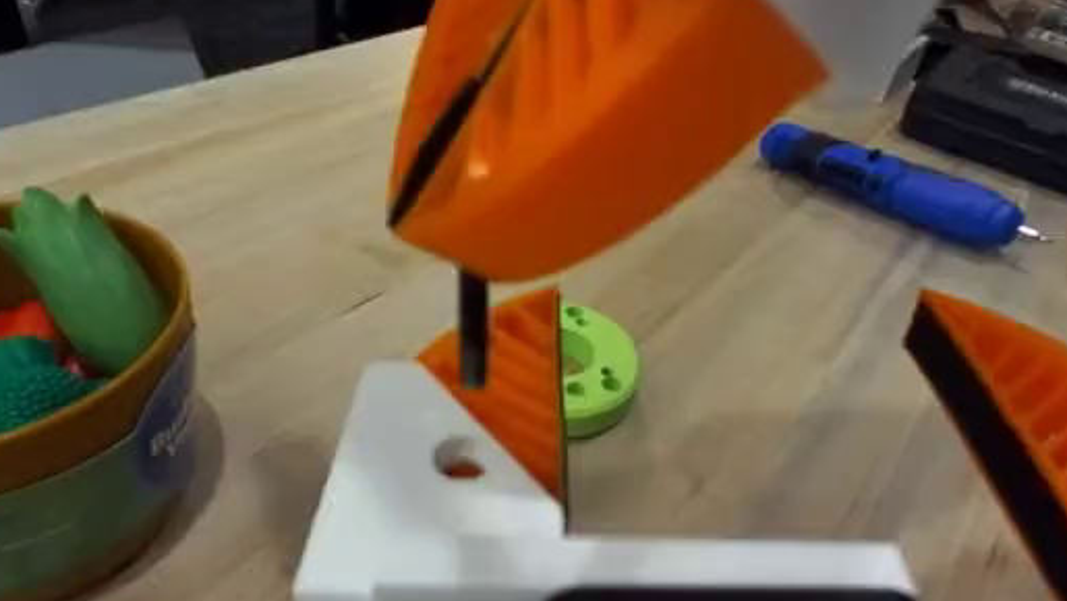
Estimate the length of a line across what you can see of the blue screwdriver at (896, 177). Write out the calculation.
True size: about 4.3 cm
Edge pixels: (884, 213), (903, 158)
Size in pixels = sqrt((903 - 884)^2 + (213 - 158)^2) = 58 px
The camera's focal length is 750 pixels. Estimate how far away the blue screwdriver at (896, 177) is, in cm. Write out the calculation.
Distance = focal length * true size / size in pixels = 750 * 4.3 / 58 = 55.6 cm
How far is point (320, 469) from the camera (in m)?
0.33
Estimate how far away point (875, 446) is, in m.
0.39
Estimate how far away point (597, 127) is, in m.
0.09
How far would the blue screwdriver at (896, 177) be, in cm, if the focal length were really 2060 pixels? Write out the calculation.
Distance = focal length * true size / size in pixels = 2060 * 4.3 / 58 = 152.7 cm
